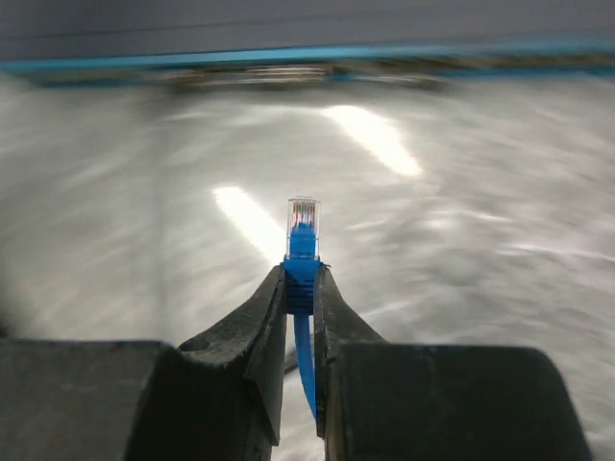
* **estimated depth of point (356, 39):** 19.4 cm
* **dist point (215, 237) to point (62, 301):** 14.4 cm
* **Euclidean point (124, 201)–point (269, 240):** 11.9 cm
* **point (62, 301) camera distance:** 29.6 cm
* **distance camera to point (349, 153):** 23.9 cm
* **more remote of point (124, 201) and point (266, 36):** point (124, 201)
